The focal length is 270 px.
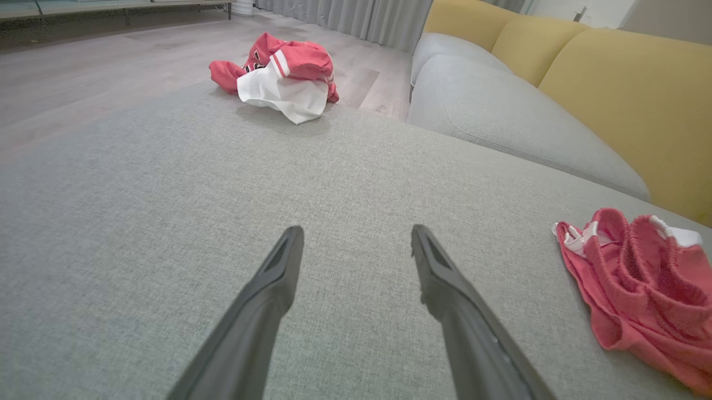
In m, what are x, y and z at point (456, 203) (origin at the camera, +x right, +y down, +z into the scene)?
(0.100, -0.009, 0.270)

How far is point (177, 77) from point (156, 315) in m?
1.501

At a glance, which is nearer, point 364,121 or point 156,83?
point 364,121

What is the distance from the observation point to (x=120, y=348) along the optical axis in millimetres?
137

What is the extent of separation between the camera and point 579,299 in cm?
21.3

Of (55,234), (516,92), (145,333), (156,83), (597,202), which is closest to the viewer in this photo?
(145,333)

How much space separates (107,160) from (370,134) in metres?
0.271

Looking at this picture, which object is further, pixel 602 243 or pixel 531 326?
pixel 602 243

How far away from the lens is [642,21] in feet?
3.954

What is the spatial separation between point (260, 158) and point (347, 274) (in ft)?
0.488

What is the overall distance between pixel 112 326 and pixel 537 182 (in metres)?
0.441

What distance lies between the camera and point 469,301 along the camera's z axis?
71 mm

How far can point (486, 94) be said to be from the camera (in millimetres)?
782

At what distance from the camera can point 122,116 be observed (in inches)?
11.29

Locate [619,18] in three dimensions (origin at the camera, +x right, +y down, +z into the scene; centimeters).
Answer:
(143.5, -106.3, 137.1)

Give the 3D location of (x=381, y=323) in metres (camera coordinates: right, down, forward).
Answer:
(0.016, 0.070, 0.170)

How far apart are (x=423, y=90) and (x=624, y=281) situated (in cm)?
103.0

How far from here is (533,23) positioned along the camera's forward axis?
1703 mm

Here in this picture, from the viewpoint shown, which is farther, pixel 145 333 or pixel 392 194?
pixel 392 194

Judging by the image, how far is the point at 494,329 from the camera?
63 millimetres

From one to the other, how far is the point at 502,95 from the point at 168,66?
1.527m

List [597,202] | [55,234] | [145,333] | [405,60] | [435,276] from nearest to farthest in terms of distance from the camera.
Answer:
[435,276] < [145,333] < [55,234] < [597,202] < [405,60]

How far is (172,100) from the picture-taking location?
335 millimetres
